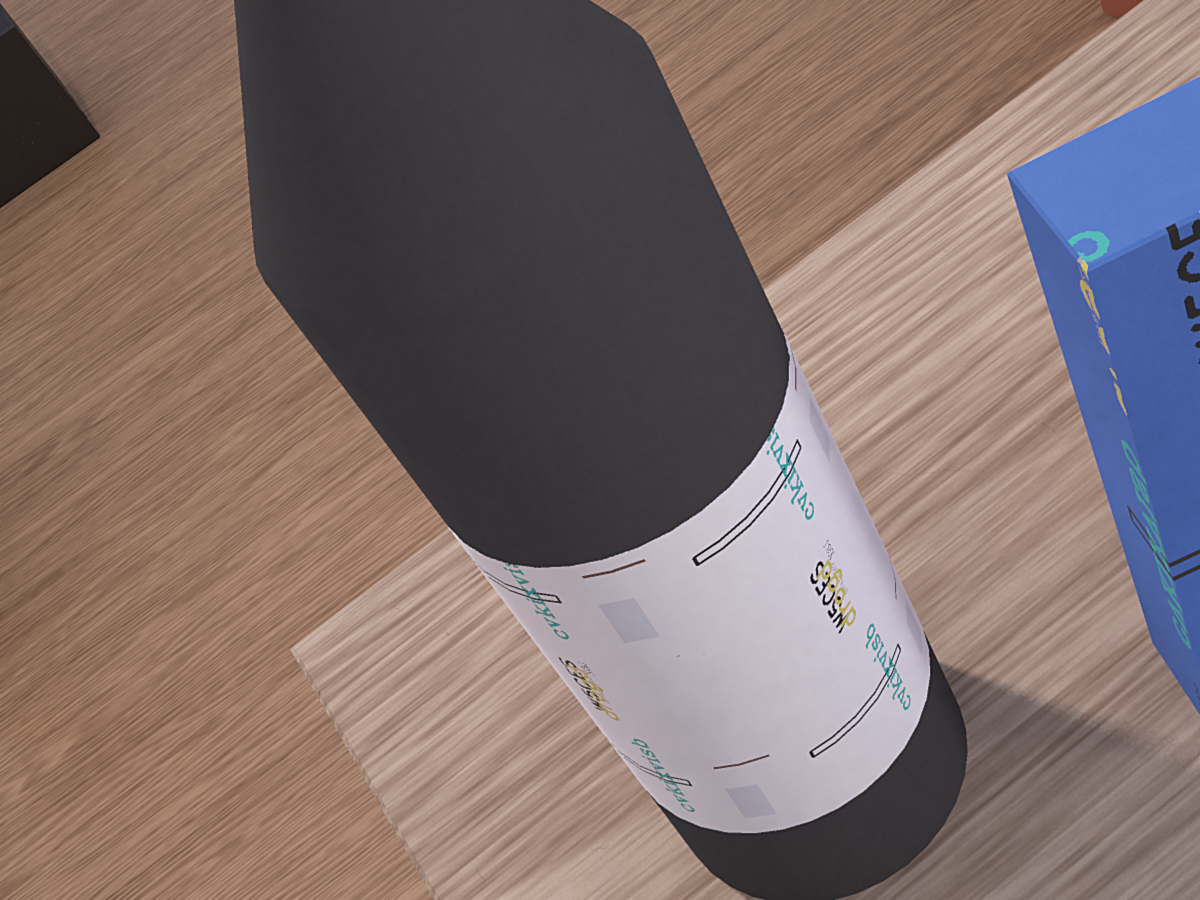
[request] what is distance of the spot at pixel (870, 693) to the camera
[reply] 40 cm
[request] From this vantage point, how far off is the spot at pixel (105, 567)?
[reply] 181 cm
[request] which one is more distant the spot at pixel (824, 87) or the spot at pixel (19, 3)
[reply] The spot at pixel (19, 3)
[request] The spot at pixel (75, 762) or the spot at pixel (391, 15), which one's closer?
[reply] The spot at pixel (391, 15)
